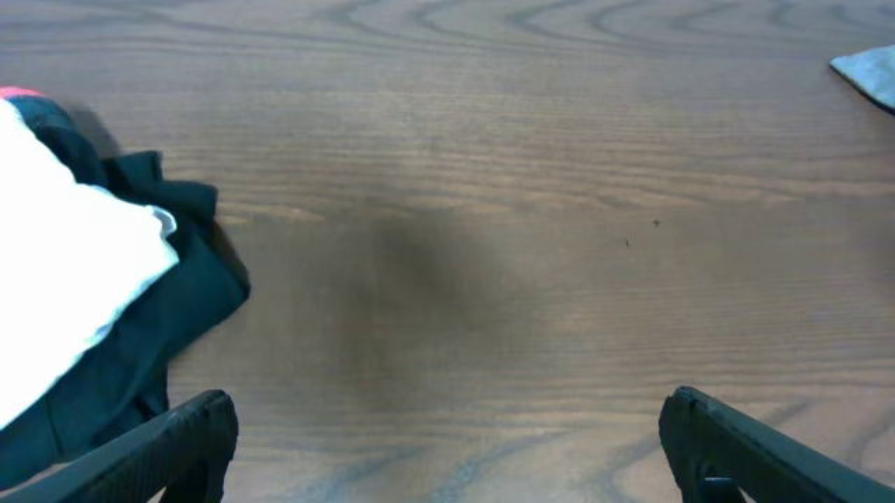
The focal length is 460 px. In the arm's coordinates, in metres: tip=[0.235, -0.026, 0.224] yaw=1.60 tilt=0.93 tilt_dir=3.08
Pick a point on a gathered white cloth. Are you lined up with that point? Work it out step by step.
Gathered white cloth: pixel (88, 252)
Where the gripper would land, going straight down: (408, 458)
Offset right in the picture ≈ -0.188 m
Offset up in the picture ≈ 0.102 m
Picture right, in the arm's axes = (cos(yaw), sin(yaw)) = (cos(1.60), sin(1.60)) = (-0.029, 1.000)
Picture up, in the arm's axes = (-sin(yaw), cos(yaw)) = (-1.000, -0.029)
Move = offset right × picture right + offset up × picture up = -0.188 × (-0.029, 1.000) + 0.102 × (-1.000, -0.029) = (-0.097, -0.191) m
New position = tip + move = (0.235, -0.026) + (-0.097, -0.191) = (0.138, -0.217) m
Distance to move = √((-0.097)² + (-0.191)²) = 0.214 m
Lined up (within 0.02 m)? 0.214 ≥ 0.02, so no
